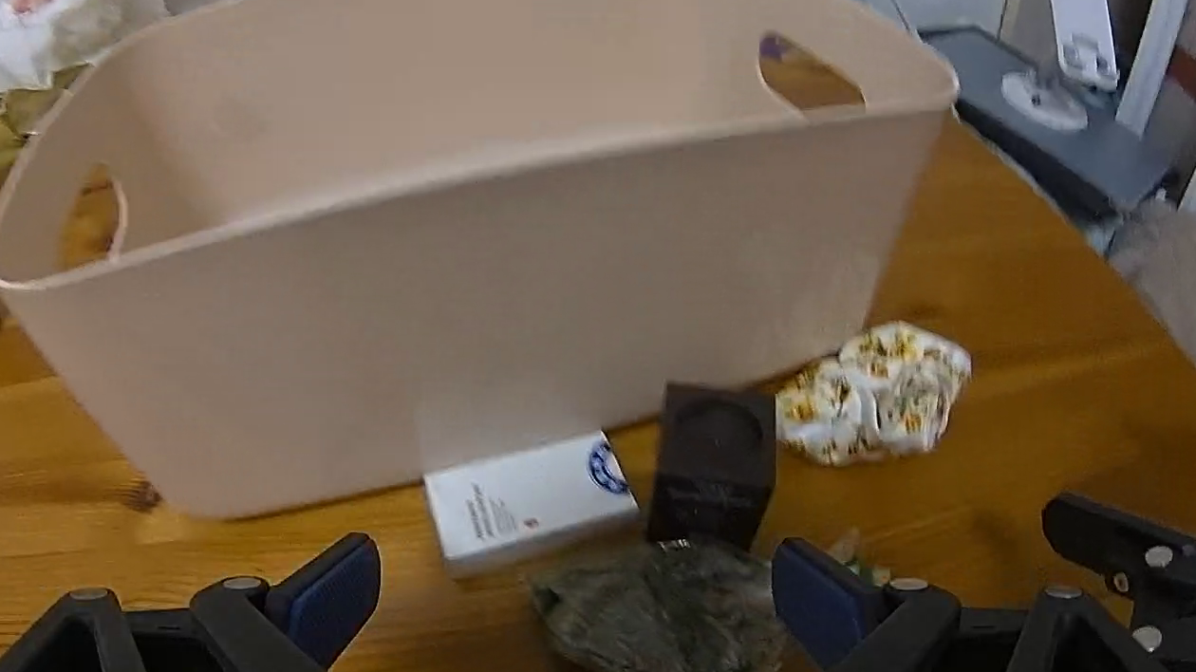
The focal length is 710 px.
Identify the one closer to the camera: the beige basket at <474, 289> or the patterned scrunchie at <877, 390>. Of the beige basket at <474, 289> and the patterned scrunchie at <877, 390>, the one in front from the camera's view is the beige basket.
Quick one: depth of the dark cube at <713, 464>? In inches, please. The dark cube at <713, 464> is at a depth of 7.1 inches.
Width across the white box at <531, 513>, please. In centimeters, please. The real-world width of the white box at <531, 513> is close to 3.2 centimeters.
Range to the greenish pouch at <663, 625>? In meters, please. The greenish pouch at <663, 625> appears at a camera distance of 0.165 meters.
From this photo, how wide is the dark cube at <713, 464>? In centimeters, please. From the image, the width of the dark cube at <713, 464> is estimated at 3.2 centimeters.
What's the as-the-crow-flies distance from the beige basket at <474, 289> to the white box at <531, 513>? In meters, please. The Euclidean distance from the beige basket at <474, 289> to the white box at <531, 513> measures 0.074 meters.
